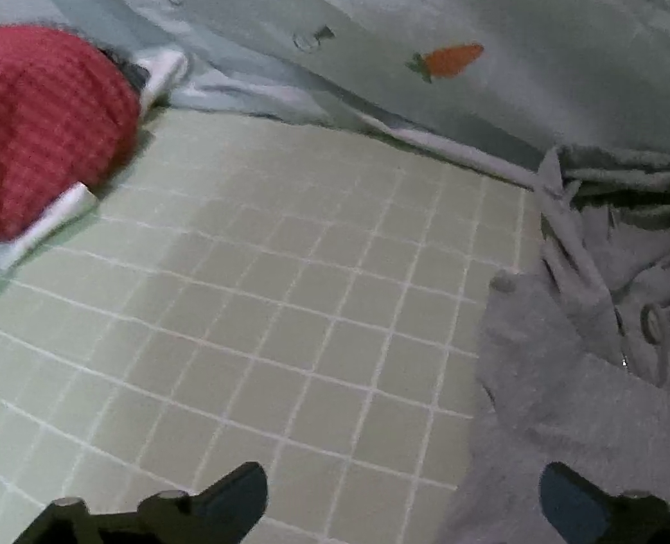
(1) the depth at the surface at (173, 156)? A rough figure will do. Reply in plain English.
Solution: Its depth is about 18 inches.
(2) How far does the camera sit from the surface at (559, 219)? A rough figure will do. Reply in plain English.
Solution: About 13 inches from the camera.
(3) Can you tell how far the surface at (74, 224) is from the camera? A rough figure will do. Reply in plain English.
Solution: Estimated at 16 inches.
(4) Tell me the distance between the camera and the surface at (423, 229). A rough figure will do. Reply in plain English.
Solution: Depth: 15 inches.
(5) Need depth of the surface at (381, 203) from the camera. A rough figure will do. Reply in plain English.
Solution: 16 inches.
